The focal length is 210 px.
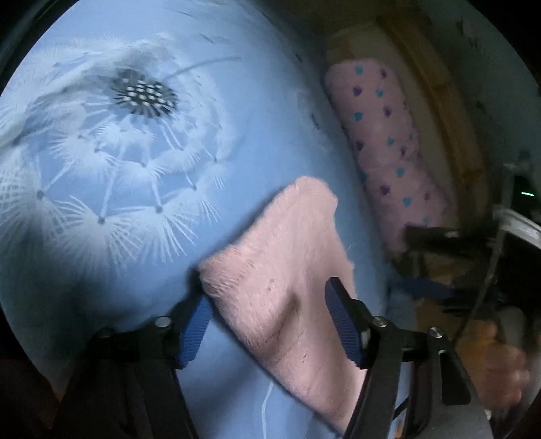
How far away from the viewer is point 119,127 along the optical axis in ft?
0.259

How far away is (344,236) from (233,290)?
1.009 ft

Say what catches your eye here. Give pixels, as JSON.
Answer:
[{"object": "pale pink knitted garment", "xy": [281, 270]}]

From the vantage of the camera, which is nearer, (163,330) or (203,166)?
(163,330)

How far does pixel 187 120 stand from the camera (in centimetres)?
12.3

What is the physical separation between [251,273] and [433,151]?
59.18 inches

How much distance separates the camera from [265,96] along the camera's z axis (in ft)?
0.801

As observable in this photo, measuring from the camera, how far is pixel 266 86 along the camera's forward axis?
256 millimetres

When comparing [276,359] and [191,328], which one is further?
[276,359]

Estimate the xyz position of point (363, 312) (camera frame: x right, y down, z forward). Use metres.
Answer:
(0.042, 0.039, 0.082)

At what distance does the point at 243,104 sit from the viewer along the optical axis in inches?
7.70

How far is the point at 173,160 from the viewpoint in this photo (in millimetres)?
110

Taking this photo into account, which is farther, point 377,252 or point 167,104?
point 377,252

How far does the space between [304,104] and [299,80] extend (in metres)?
0.108

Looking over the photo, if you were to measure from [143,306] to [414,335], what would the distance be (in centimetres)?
12.0

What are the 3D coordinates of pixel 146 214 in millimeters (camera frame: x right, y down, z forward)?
(-62, -6, 90)

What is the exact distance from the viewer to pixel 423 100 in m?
0.901

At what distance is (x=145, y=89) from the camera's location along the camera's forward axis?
93mm
